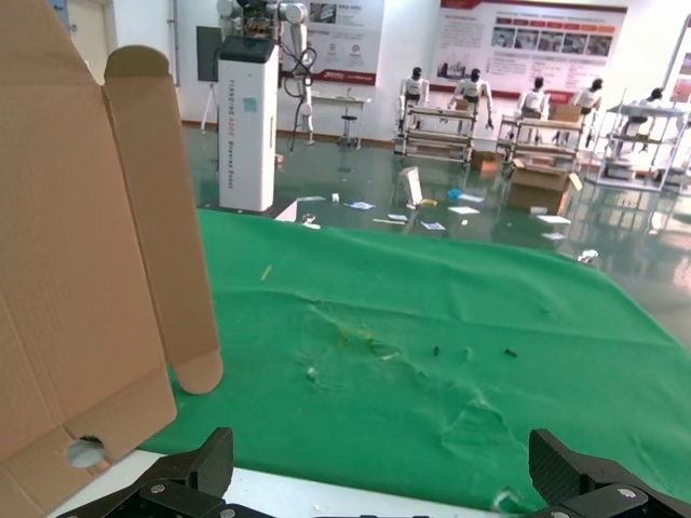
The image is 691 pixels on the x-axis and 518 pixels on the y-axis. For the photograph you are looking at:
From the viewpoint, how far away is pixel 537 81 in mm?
5381

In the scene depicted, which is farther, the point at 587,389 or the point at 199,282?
the point at 587,389

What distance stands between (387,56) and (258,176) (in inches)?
169.63

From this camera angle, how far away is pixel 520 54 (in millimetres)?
5427

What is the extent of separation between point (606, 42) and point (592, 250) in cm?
344.6

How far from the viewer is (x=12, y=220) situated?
262 mm

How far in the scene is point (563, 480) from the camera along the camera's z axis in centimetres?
12.1

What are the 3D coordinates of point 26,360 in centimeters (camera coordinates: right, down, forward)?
(-21.9, 6.8, 28.5)

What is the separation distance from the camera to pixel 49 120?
0.882ft

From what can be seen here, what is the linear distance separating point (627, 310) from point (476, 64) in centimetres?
584.6

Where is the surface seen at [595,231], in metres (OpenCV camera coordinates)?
(2.183, -0.265, 3.702)

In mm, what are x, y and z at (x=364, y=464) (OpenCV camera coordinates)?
(13, 155, 321)

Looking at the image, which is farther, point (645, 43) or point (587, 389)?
point (645, 43)

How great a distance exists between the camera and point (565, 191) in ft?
13.781

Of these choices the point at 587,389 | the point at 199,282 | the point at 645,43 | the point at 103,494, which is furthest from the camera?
the point at 645,43

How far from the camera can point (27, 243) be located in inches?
10.69

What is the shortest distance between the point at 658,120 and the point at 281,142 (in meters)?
4.582

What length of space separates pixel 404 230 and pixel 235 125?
5.118 ft

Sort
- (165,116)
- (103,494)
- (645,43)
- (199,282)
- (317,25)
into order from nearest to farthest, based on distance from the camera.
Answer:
(103,494) → (165,116) → (199,282) → (645,43) → (317,25)

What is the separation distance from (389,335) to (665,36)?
6418 millimetres

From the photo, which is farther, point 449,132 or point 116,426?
point 449,132

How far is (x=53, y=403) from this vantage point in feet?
1.006

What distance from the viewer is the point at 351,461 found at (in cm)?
32.2
